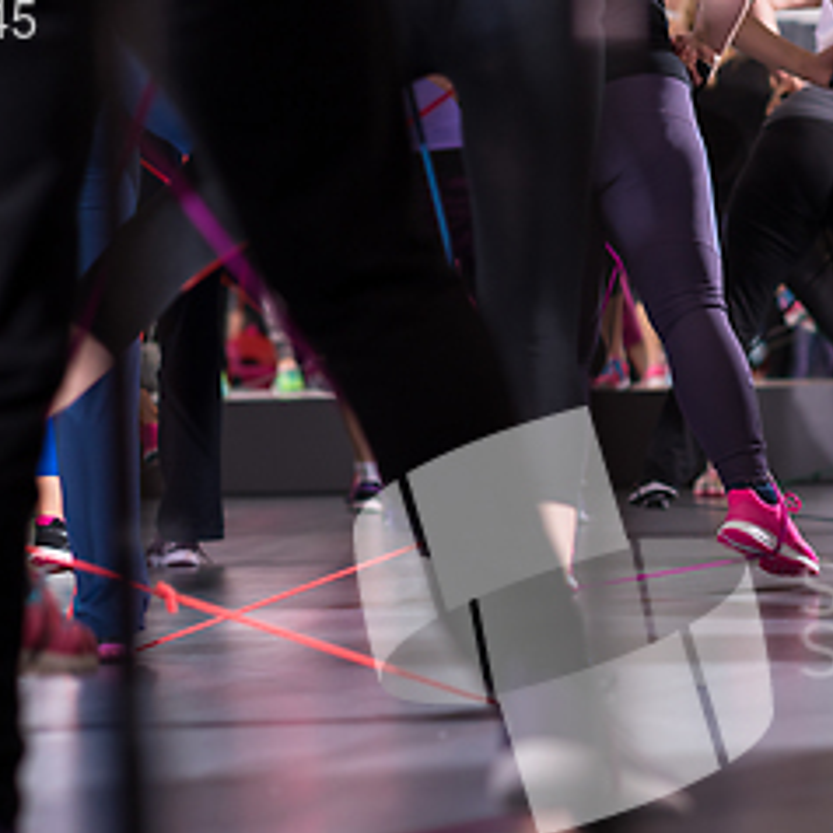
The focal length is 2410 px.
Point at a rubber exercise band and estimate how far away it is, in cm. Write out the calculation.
Position in the image: (278, 631)
Edges: (64, 561), (495, 705)
Size in pixels = √((495 − 64)² + (705 − 561)²) = 454 px
Actual size ≈ 76.8 cm
Distance from the camera = focal length × actual size / size in pixels = 2410 × 76.8 / 454 = 407.7 cm
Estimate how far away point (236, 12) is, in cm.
252.9
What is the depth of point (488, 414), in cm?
265.7
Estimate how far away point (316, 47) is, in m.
2.572
